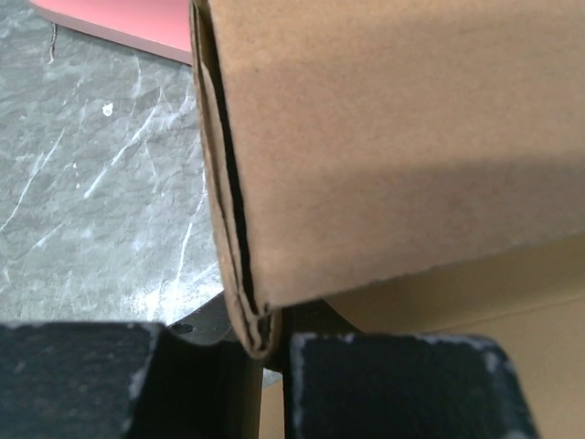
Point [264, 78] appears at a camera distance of 74 millimeters.
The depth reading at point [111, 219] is 241 millimeters.
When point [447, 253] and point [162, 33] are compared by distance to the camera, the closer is point [447, 253].
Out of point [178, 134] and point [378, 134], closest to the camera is point [378, 134].
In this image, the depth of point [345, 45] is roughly 75 millimeters.
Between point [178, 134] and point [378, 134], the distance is 215 millimeters.
